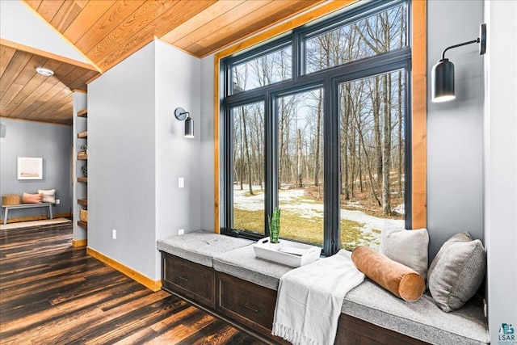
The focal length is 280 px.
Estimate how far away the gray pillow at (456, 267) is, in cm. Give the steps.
Opposite edges: (456, 234), (456, 309)
True size: about 37.1 cm
Apparent size = 309 - 234 = 75 px
Distance = focal length * true size / apparent size = 280 * 37.1 / 75 = 138.5 cm
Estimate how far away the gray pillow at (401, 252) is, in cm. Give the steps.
Opposite edges: (424, 228), (424, 279)
True size: about 31.6 cm
Apparent size = 279 - 228 = 51 px
Distance = focal length * true size / apparent size = 280 * 31.6 / 51 = 173.5 cm
